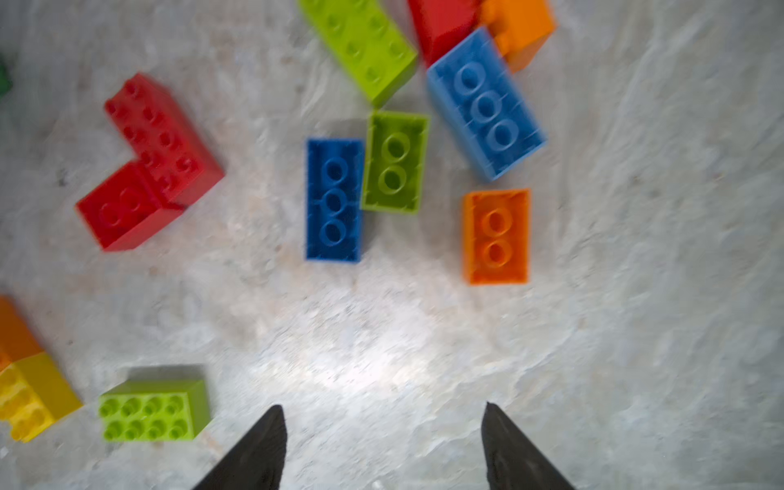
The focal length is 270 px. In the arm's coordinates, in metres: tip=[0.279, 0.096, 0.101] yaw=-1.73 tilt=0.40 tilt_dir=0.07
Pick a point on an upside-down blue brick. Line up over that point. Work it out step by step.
Upside-down blue brick: pixel (335, 199)
Spot straight below the gripper: (395, 329)
Error right in the picture ≈ -0.035 m
Error up in the picture ≈ 0.077 m
Picture right, in the arm's axes = (cos(yaw), sin(yaw)) = (cos(-1.73), sin(-1.73)) = (-0.159, -0.987)
Picture up, in the arm's axes = (-sin(yaw), cos(yaw)) = (0.987, -0.159)
Move = error right × picture right + error up × picture up = -0.035 × (-0.159, -0.987) + 0.077 × (0.987, -0.159) = (0.082, 0.022) m
Goal = tip + move = (0.279, 0.096) + (0.082, 0.022) = (0.361, 0.118) m
Distance to move = √(0.082² + 0.022²) = 0.085 m
Already lined up (within 0.02 m)? 0.085 ≥ 0.02, so no
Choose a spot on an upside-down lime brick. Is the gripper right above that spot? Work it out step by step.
Upside-down lime brick: pixel (395, 163)
Spot straight below the gripper: (395, 329)
Error right in the picture ≈ 0.000 m
Error up in the picture ≈ 0.095 m
Picture right, in the arm's axes = (cos(yaw), sin(yaw)) = (cos(-1.73), sin(-1.73)) = (-0.159, -0.987)
Picture up, in the arm's axes = (-sin(yaw), cos(yaw)) = (0.987, -0.159)
Move = error right × picture right + error up × picture up = 0.000 × (-0.159, -0.987) + 0.095 × (0.987, -0.159) = (0.094, -0.015) m
Goal = tip + move = (0.279, 0.096) + (0.094, -0.015) = (0.373, 0.081) m
Distance to move = √(0.094² + (-0.015)²) = 0.095 m
Lined up (within 0.02 m)? 0.095 ≥ 0.02, so no
